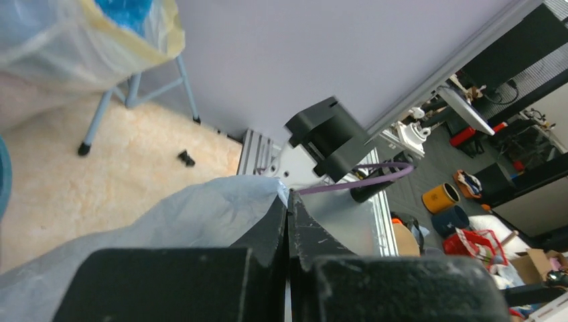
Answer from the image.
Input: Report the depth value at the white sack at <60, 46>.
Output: 35.1 cm.
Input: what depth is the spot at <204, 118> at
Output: 82.6 cm.
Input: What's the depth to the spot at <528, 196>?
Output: 333.9 cm.
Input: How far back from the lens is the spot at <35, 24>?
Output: 33.0 cm.
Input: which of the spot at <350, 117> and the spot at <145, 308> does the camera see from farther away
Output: The spot at <350, 117>.
